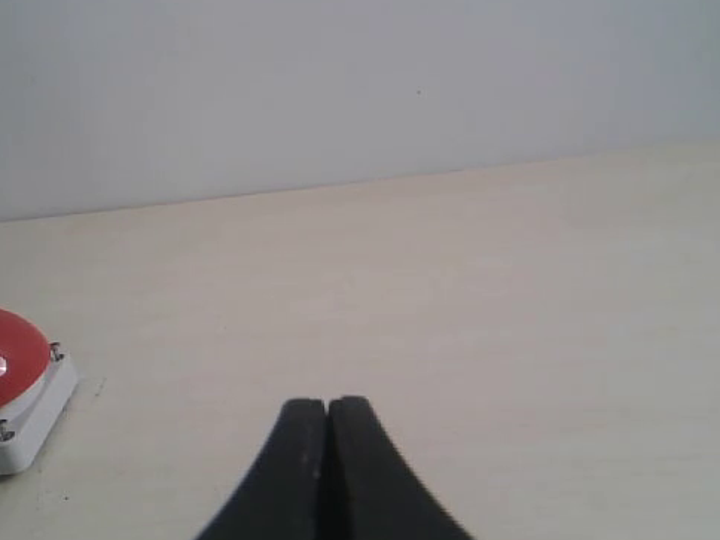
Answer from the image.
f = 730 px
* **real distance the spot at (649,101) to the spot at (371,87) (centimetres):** 24.2
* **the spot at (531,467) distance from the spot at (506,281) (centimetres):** 17.0
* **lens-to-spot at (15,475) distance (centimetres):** 39.1
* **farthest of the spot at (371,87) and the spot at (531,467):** spot at (371,87)
